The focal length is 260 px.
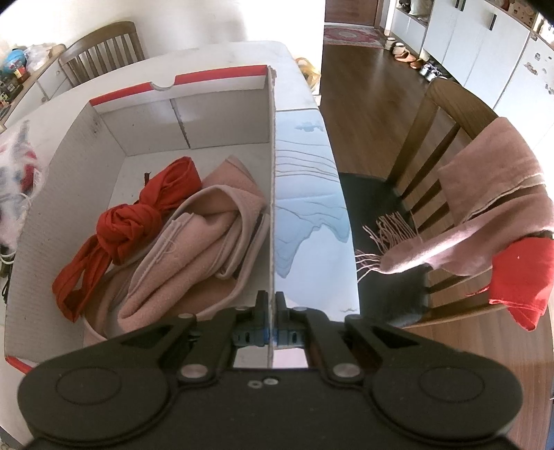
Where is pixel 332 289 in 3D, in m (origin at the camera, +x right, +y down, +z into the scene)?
(0.053, 0.046, 0.222)

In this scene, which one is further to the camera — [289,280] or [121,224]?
[289,280]

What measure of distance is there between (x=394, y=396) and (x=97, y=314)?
246 millimetres

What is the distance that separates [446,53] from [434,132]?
0.876 m

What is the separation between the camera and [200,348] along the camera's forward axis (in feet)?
0.218

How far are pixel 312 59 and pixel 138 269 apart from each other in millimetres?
1354

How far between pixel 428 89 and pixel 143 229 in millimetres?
552

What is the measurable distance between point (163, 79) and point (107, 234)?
0.360 metres

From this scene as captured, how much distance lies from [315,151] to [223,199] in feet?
0.458

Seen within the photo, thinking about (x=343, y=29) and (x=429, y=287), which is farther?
(x=343, y=29)

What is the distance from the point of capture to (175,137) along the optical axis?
273 millimetres

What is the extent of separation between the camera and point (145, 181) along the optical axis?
276mm

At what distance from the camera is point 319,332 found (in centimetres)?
7.8

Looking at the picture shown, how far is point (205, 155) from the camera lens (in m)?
0.287

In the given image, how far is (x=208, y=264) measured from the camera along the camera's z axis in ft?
0.649

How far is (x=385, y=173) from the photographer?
117.2 centimetres

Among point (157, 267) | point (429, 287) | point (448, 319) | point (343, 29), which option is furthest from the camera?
point (343, 29)

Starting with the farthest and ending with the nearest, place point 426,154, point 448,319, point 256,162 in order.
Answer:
point 426,154, point 448,319, point 256,162

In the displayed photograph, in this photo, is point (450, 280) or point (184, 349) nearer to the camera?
point (184, 349)

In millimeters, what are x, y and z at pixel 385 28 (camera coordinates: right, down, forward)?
(1211, -2251, 1890)

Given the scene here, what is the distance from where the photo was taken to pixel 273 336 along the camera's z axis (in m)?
0.097

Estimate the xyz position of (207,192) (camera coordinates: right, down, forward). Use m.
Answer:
(-0.055, -0.037, 0.208)

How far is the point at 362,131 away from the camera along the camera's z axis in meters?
1.307
